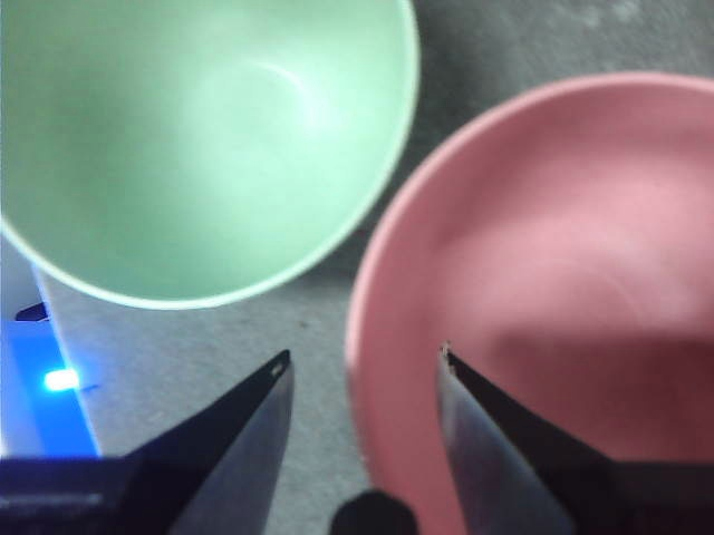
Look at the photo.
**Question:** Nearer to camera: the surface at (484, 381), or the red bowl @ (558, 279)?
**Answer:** the surface at (484, 381)

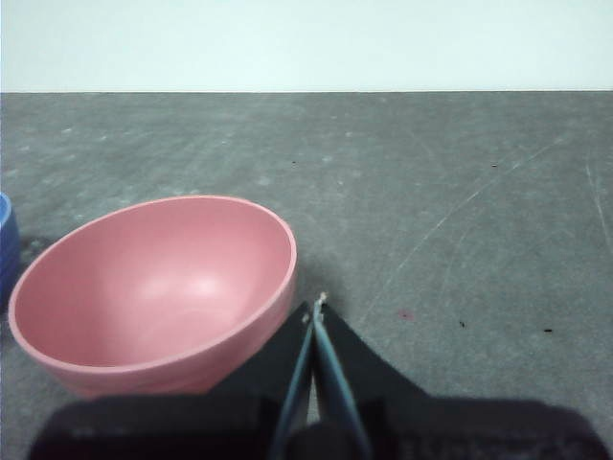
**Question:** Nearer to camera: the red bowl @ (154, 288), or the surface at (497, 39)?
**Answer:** the red bowl @ (154, 288)

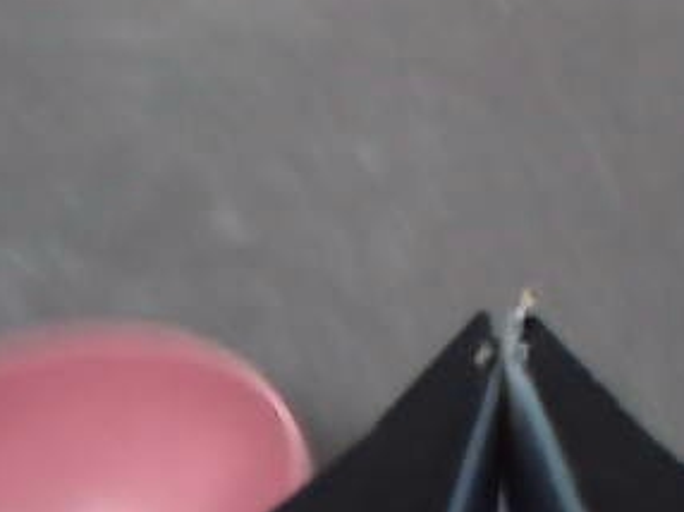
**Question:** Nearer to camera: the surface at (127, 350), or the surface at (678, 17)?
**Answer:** the surface at (127, 350)

